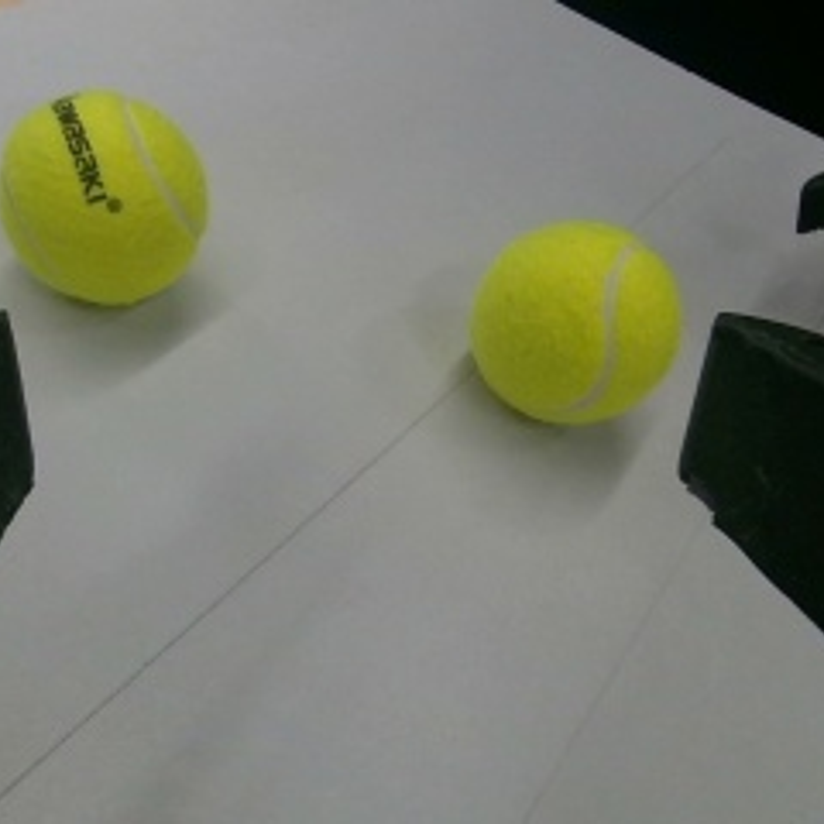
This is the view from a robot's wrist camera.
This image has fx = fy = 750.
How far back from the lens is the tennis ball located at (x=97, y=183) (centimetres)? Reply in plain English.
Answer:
In this image, the depth of the tennis ball located at (x=97, y=183) is roughly 21.1 cm.
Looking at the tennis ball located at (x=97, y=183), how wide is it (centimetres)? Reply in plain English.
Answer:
Measured across, the tennis ball located at (x=97, y=183) comes to 6.2 cm.
